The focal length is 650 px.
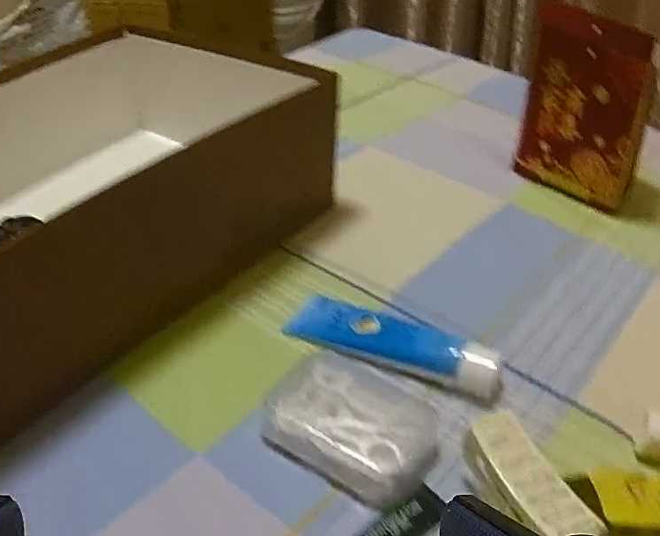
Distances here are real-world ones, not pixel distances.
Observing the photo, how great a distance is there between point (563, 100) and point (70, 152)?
17.64 inches

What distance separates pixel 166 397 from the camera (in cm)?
36.7

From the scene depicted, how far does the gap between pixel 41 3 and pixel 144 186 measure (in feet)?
3.368

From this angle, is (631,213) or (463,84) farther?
(463,84)

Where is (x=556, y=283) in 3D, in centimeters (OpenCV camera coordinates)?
(17.0, 0.9, 46.8)

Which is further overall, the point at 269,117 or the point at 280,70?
the point at 280,70

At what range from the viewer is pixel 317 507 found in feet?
1.034

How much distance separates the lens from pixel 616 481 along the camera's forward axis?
290 millimetres

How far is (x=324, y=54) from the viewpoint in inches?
31.77

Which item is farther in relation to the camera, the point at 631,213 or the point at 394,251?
the point at 631,213

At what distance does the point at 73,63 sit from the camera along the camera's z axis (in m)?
0.542

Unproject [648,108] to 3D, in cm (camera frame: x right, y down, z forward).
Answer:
(27.5, -14.0, 49.9)

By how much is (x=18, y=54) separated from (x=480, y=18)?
1126 millimetres

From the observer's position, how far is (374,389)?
0.354 metres

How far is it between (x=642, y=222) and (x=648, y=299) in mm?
111

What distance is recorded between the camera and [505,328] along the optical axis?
428 mm

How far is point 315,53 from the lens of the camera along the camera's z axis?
805 millimetres

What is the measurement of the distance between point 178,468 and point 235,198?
0.591 feet

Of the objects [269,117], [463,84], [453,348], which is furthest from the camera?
[463,84]

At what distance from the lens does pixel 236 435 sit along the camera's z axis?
0.349 meters

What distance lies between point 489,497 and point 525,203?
0.985ft

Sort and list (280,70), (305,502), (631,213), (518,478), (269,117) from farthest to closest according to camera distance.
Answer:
(631,213) > (280,70) > (269,117) > (305,502) > (518,478)

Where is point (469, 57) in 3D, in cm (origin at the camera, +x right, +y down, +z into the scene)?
(38.4, -56.6, 166.8)
